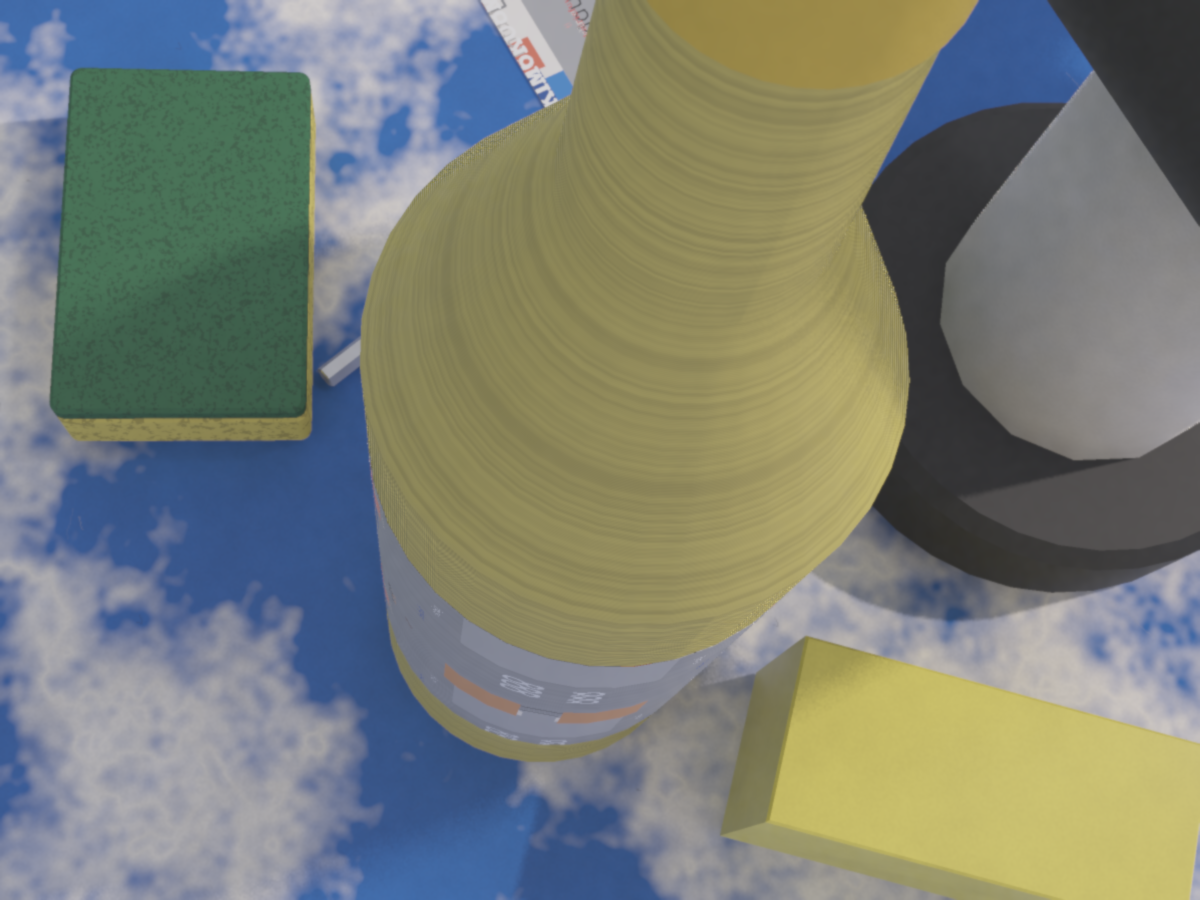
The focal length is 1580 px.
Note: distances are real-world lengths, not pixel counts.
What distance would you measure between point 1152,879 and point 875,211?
0.557 feet

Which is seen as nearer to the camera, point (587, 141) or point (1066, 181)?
point (587, 141)

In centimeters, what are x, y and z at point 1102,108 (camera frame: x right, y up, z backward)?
(9.5, 6.5, -30.0)

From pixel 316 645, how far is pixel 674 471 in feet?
0.729

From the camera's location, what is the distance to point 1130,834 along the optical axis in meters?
0.338

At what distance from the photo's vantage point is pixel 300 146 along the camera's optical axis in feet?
1.297

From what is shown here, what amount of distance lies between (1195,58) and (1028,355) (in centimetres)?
11.6

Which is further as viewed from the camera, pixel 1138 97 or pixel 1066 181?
pixel 1066 181

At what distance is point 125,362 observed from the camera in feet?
1.229

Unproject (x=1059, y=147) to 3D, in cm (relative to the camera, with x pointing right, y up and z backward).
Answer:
(9.3, 6.1, -32.1)

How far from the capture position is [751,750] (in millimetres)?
371

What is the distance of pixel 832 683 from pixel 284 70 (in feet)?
0.731

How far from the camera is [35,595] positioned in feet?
1.252

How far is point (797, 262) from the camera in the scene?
0.154 meters

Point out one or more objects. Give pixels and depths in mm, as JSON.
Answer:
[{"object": "sponge", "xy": [186, 256], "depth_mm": 384}]

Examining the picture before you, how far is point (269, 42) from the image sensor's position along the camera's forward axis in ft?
1.413

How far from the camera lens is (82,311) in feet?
1.237

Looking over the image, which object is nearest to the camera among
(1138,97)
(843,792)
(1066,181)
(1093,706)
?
(1138,97)
